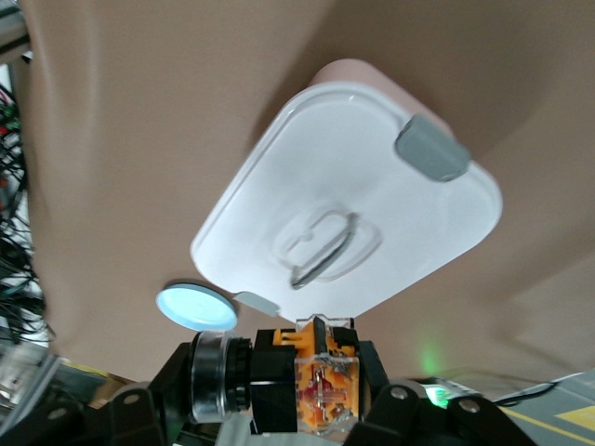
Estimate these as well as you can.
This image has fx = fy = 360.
**Question:** Say which is nearer to the lens: the white box at (372, 187) or the switch at (310, 384).
(A) the white box
(B) the switch
**Answer:** (B)

**Question:** Compare the depth of the spot at (88, 260) and the spot at (552, 209); which is closer to the camera?
(A) the spot at (552, 209)
(B) the spot at (88, 260)
**Answer:** (A)

**Question:** Along the viewing direction, how far away is the spot at (313, 373)?
(A) 229 millimeters
(B) 74 millimeters
(C) 130 millimeters
**Answer:** (C)

**Question:** Length of the straight line joining the switch at (310, 384) and the white box at (372, 187)?
(A) 476 millimeters
(B) 229 millimeters
(C) 990 millimeters
**Answer:** (B)

**Question:** What's the range from the camera to the spot at (576, 309)?
(A) 645 millimeters
(B) 191 millimeters
(C) 351 millimeters
**Answer:** (A)

**Question:** Next: the spot at (41, 200) or the spot at (275, 240), which is closer to the camera?
(A) the spot at (41, 200)
(B) the spot at (275, 240)
**Answer:** (B)

